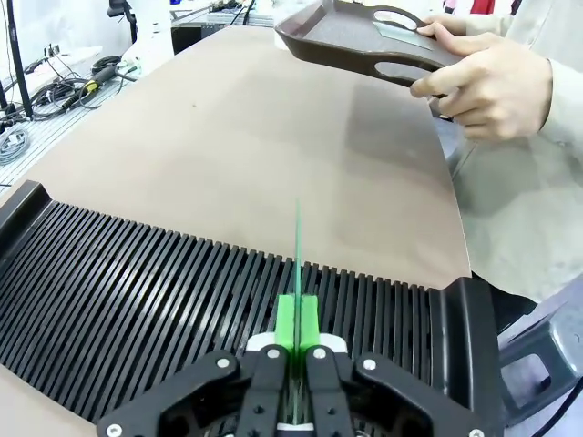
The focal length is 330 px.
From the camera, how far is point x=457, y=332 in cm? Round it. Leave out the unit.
22
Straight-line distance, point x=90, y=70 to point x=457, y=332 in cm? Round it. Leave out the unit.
134
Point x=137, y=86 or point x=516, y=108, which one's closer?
point x=516, y=108
